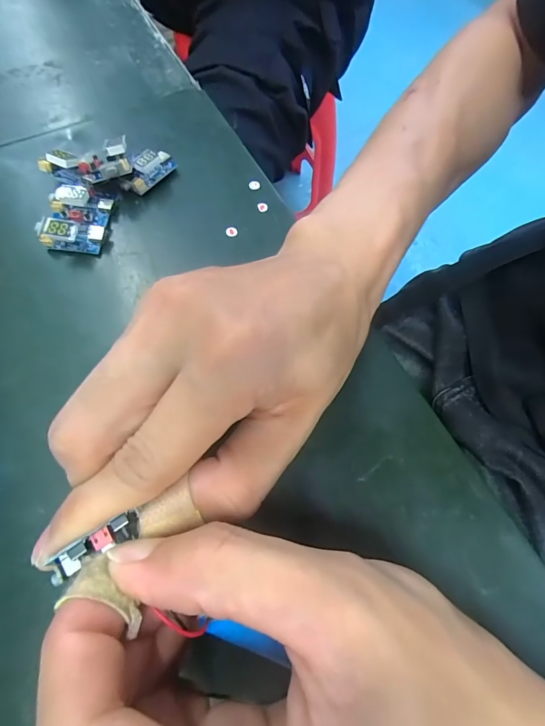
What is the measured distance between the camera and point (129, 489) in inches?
3.72

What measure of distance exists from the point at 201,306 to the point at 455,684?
9.9 centimetres

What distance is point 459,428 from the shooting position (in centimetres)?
30.3

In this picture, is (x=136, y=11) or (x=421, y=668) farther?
(x=136, y=11)

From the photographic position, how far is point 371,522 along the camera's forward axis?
14.6 centimetres

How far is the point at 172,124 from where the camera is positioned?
230 mm

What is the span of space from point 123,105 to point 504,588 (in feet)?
1.074

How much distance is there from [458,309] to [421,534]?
0.261m

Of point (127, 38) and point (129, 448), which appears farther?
point (127, 38)

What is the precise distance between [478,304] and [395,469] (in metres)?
0.242

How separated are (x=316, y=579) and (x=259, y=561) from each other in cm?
1.3

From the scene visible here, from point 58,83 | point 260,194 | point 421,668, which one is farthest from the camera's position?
point 58,83

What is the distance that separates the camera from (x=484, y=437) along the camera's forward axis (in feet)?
0.965

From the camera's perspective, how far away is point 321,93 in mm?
573

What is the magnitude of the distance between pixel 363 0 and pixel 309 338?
2.349 feet

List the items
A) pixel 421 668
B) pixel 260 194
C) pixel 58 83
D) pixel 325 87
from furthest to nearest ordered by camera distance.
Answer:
1. pixel 325 87
2. pixel 58 83
3. pixel 260 194
4. pixel 421 668

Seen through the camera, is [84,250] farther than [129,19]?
No

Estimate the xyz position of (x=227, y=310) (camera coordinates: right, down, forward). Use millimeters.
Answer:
(-12, -14, 94)

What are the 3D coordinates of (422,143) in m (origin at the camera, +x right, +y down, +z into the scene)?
(0.076, -0.112, 0.186)

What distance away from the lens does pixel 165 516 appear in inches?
3.97

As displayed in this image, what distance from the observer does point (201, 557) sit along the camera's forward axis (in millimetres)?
83

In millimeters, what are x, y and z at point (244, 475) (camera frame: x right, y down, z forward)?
(-8, 32, 104)

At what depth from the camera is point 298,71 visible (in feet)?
1.603
